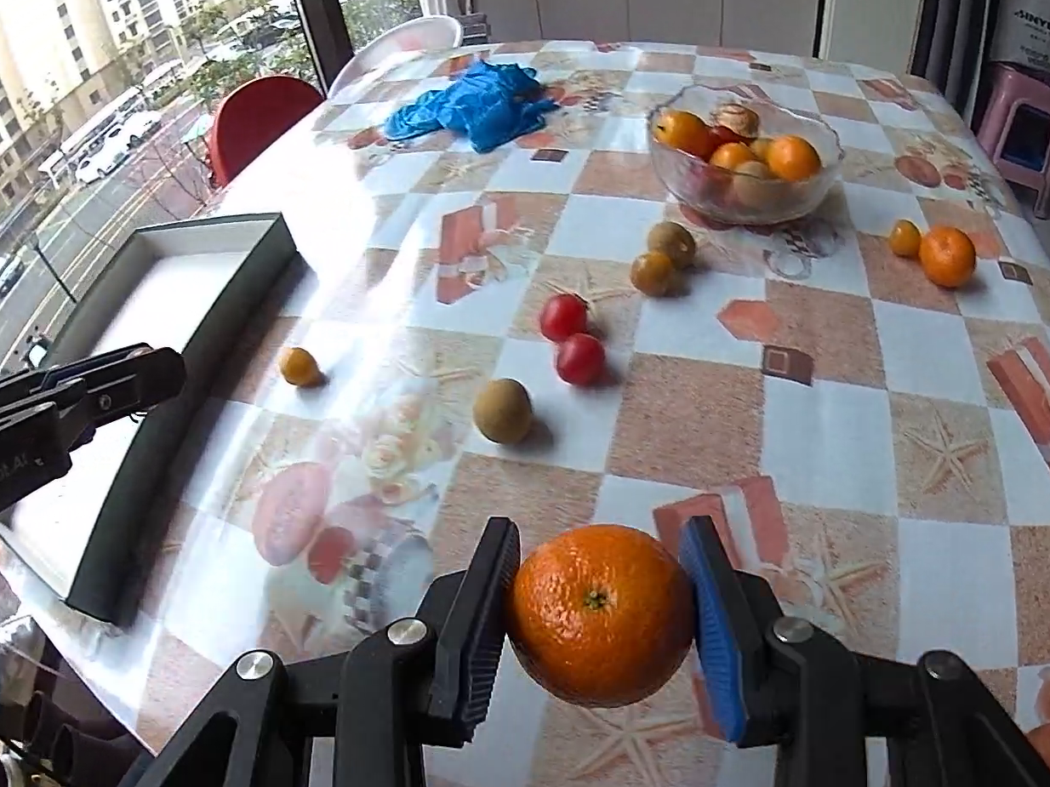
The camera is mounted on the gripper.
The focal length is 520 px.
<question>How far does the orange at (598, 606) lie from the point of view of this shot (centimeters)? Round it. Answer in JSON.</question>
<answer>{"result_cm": 9}</answer>
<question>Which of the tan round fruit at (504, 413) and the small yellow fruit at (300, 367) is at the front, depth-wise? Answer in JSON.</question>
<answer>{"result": "tan round fruit"}</answer>
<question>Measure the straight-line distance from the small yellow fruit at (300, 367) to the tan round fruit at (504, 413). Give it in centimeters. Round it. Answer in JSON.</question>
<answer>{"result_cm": 13}</answer>
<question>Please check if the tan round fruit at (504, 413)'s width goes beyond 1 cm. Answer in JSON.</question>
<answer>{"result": true}</answer>
